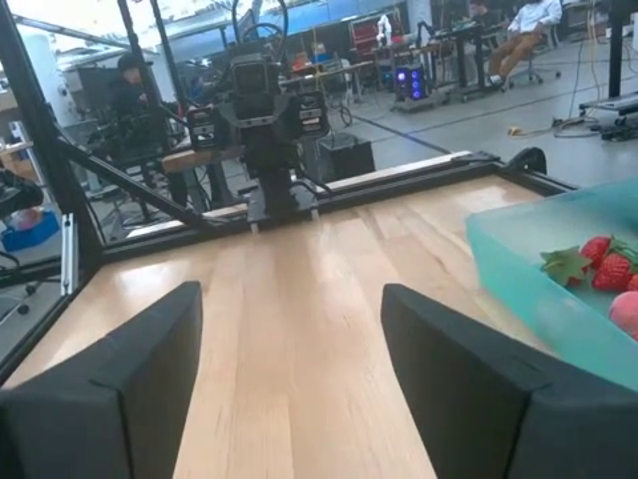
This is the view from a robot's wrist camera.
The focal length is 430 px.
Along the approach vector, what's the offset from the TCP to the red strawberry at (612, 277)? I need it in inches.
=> ~9.3 inches.
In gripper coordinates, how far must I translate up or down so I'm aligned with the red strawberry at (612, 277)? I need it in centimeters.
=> Down: 10.2 centimeters.
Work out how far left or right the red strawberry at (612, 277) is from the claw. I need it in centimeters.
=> Right: 29.3 centimeters.
